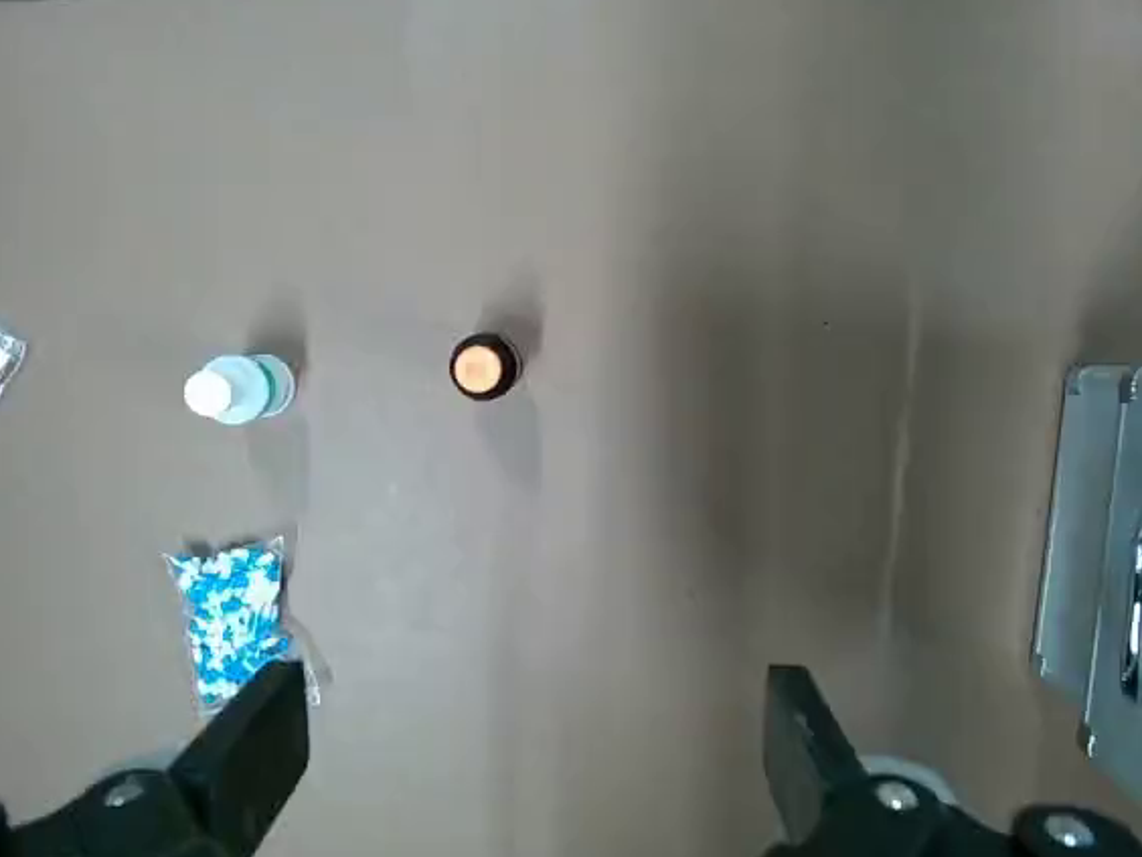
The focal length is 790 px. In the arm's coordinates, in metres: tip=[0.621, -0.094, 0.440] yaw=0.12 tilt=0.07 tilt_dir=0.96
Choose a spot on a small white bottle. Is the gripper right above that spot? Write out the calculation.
Small white bottle: pixel (239, 390)
Going straight down, the gripper lands at: (553, 447)
Offset right in the picture ≈ -0.202 m
Offset up in the picture ≈ 0.047 m
Picture right, in the arm's axes = (cos(yaw), sin(yaw)) = (cos(0.12), sin(0.12)) = (0.993, 0.120)
Picture up, in the arm's axes = (-sin(yaw), cos(yaw)) = (-0.120, 0.993)
Move = offset right × picture right + offset up × picture up = -0.202 × (0.993, 0.120) + 0.047 × (-0.120, 0.993) = (-0.206, 0.022) m
New position = tip + move = (0.621, -0.094) + (-0.206, 0.022) = (0.415, -0.072) m
Distance to move = √((-0.206)² + 0.022²) = 0.207 m
Lined up (within 0.02 m)? 0.207 ≥ 0.02, so no
